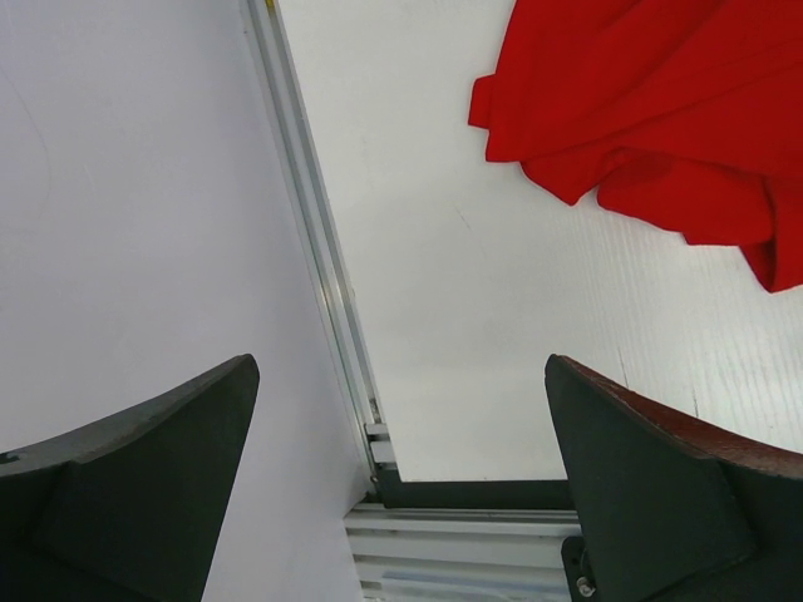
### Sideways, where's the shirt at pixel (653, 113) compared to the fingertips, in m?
right 0.145 metres

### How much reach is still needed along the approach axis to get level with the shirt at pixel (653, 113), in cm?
18.4 centimetres

